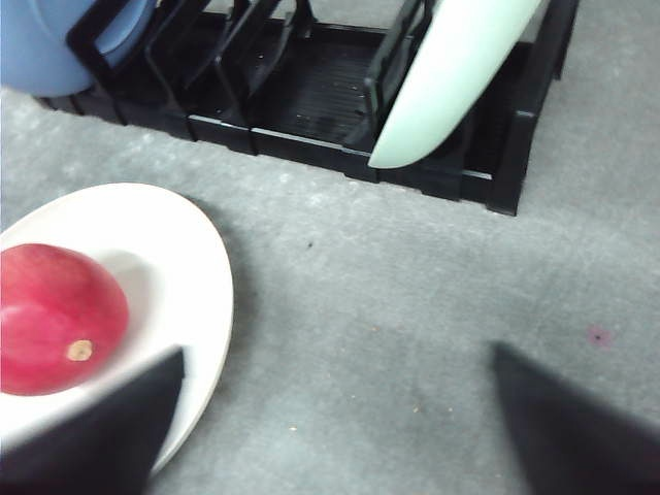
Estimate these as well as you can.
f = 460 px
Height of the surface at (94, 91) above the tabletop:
26 mm
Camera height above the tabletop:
235 mm
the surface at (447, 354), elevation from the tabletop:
0 mm
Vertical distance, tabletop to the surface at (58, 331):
59 mm
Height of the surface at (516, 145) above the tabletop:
56 mm
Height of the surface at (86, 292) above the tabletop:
52 mm
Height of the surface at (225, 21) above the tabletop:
22 mm
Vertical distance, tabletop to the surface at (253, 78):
31 mm
